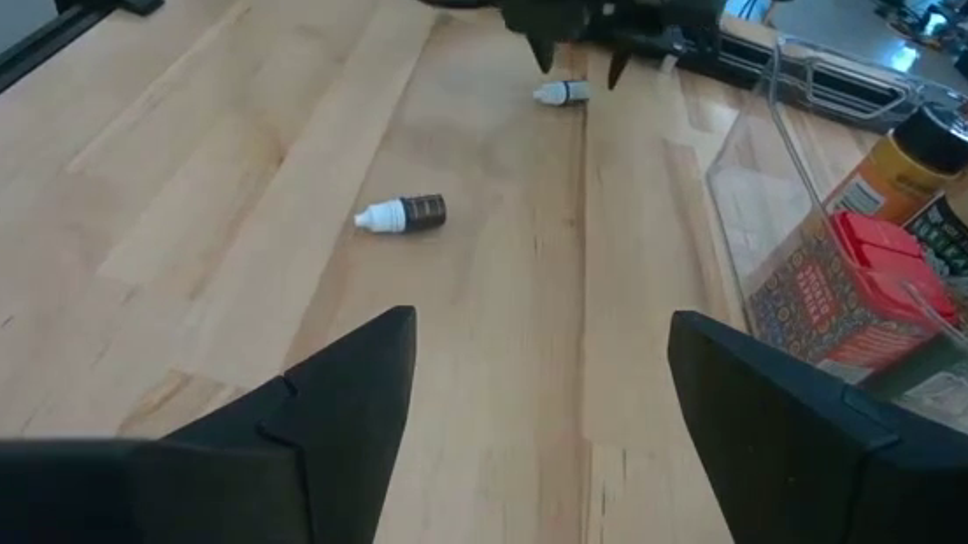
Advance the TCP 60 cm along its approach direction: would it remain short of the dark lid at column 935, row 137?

nope

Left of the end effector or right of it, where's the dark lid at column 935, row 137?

right

